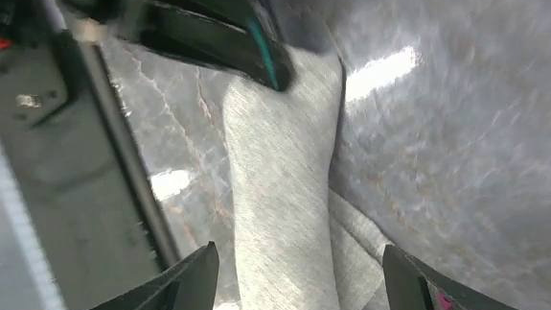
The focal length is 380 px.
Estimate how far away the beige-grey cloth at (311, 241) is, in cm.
22.3
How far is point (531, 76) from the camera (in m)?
0.19
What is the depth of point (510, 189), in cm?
19.8
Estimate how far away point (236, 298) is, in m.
0.26
